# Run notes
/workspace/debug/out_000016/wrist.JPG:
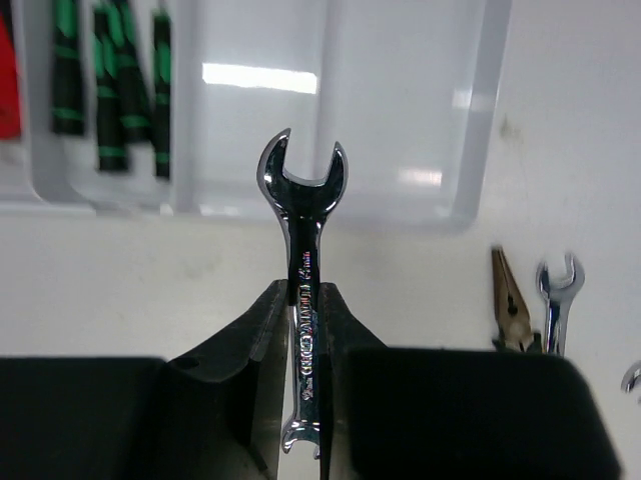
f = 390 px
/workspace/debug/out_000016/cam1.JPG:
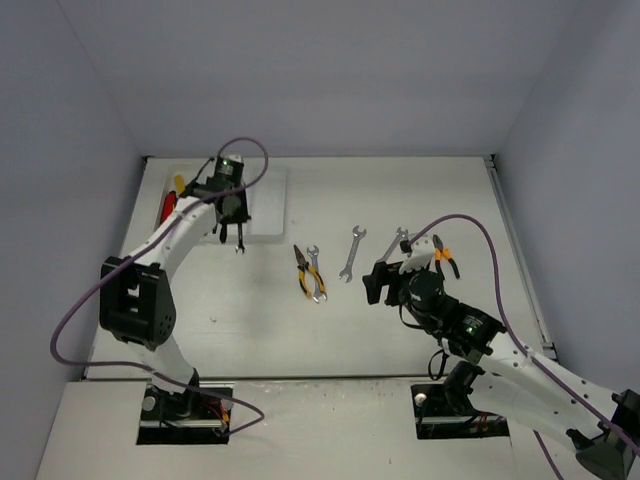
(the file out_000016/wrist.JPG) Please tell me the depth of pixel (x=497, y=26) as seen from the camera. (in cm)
That's 25.0 cm.
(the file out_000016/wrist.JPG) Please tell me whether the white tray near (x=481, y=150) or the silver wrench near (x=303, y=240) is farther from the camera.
The more distant is the white tray.
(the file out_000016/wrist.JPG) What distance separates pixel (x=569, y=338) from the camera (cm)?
Pixel (x=569, y=338) sits about 29.6 cm away.
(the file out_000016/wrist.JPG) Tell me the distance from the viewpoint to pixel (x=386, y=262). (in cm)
About 28.1 cm.
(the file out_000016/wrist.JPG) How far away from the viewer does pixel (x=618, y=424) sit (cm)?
The camera is 31.1 cm from pixel (x=618, y=424).
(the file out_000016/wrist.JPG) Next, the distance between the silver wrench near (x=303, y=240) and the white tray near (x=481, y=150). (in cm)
Roughly 18.2 cm in a straight line.
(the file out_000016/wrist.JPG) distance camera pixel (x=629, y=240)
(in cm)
About 28.1 cm.
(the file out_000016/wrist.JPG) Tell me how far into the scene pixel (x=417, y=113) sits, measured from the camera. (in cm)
Close to 25.9 cm.
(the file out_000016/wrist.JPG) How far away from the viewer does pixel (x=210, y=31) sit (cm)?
Roughly 24.3 cm from the viewpoint.
